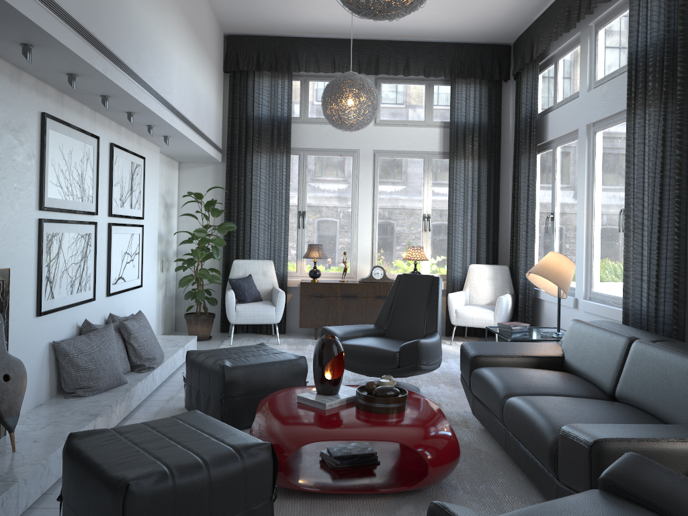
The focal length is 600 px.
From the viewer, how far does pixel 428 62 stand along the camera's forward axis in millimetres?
6627

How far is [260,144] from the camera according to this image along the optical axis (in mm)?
6592

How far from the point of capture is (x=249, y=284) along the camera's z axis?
6.13 m

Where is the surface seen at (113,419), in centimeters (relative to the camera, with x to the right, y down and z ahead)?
(-126, 102, 327)

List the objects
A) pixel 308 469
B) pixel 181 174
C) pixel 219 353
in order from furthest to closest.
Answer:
pixel 181 174 → pixel 219 353 → pixel 308 469

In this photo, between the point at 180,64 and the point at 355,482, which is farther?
the point at 180,64

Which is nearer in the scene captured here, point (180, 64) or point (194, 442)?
point (194, 442)

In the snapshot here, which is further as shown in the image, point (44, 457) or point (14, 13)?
point (44, 457)

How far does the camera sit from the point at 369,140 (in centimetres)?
675

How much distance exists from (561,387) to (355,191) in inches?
158

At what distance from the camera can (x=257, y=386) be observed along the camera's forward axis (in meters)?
3.37

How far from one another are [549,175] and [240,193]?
3.27m

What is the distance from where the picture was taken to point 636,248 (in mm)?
3957

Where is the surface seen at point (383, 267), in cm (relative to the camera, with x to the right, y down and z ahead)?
(45, 38, 678)

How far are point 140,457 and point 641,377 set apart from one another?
221 cm

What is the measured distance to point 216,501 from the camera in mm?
1901

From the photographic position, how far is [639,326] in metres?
3.93

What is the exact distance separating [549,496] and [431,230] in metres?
4.54

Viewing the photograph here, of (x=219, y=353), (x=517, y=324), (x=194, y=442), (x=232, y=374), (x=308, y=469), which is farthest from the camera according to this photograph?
(x=517, y=324)

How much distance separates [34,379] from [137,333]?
924 millimetres

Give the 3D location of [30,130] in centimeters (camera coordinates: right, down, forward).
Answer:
(-161, -53, 305)

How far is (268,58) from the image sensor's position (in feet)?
21.4

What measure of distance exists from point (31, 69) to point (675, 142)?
12.0 ft
